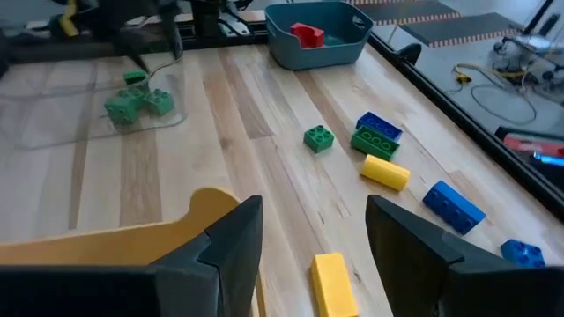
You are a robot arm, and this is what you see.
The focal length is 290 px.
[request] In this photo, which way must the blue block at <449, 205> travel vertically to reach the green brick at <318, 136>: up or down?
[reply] up
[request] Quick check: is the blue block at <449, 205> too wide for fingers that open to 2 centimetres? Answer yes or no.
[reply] Yes
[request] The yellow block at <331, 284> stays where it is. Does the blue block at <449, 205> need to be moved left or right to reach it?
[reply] left
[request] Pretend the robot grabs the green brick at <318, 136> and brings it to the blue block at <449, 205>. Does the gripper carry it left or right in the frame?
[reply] right
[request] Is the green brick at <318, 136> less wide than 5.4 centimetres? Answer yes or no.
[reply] Yes
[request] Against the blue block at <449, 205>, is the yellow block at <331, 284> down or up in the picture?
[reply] down
